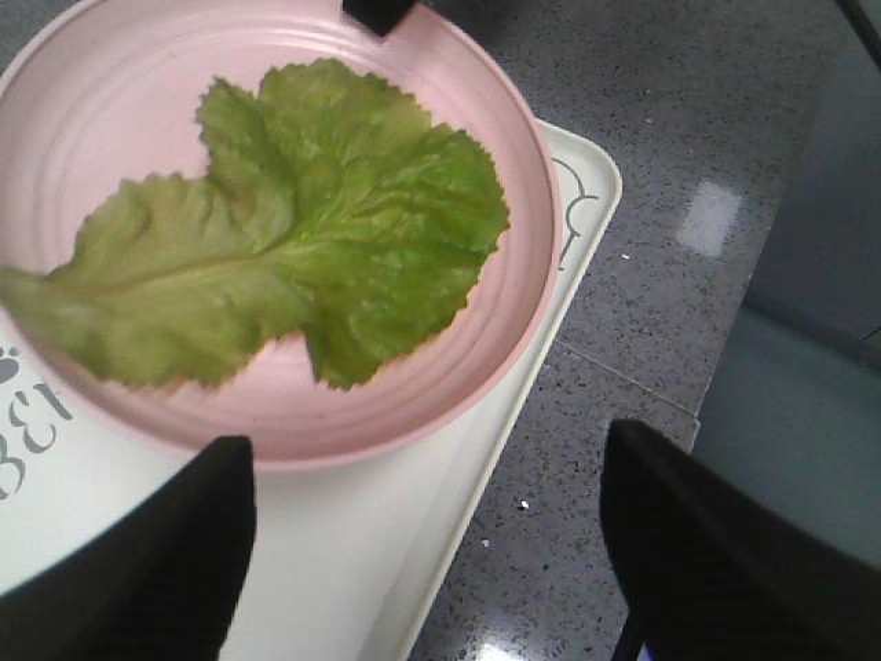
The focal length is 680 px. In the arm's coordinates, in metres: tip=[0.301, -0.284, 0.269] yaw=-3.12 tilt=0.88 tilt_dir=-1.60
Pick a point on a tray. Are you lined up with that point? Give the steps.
Tray: pixel (355, 544)
Spot straight below the gripper: (379, 587)
Error right in the image ≈ -0.011 m
Error up in the image ≈ 0.016 m
Image right, in the arm's axes = (cos(yaw), sin(yaw)) = (cos(-3.12), sin(-3.12)) = (-1.000, -0.022)
Image up, in the arm's axes = (-sin(yaw), cos(yaw)) = (0.022, -1.000)
Move = error right × image right + error up × image up = -0.011 × (-1.000, -0.022) + 0.016 × (0.022, -1.000) = (0.011, -0.016) m
Target = tip + move = (0.301, -0.284) + (0.011, -0.016) = (0.312, -0.300) m
Distance to move = √(0.011² + (-0.016)²) = 0.019 m
Lined up (within 0.02 m)? 0.019 < 0.02, so yes
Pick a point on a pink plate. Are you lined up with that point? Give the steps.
Pink plate: pixel (99, 97)
Spot straight below the gripper: (379, 587)
Error right in the image ≈ -0.121 m
Error up in the image ≈ 0.171 m
Image right, in the arm's axes = (cos(yaw), sin(yaw)) = (cos(-3.12), sin(-3.12)) = (-1.000, -0.022)
Image up, in the arm's axes = (-sin(yaw), cos(yaw)) = (0.022, -1.000)
Move = error right × image right + error up × image up = -0.121 × (-1.000, -0.022) + 0.171 × (0.022, -1.000) = (0.125, -0.168) m
Target = tip + move = (0.301, -0.284) + (0.125, -0.168) = (0.426, -0.452) m
Distance to move = √(0.125² + (-0.168)²) = 0.209 m
Lined up (within 0.02 m)? 0.209 ≥ 0.02, so no
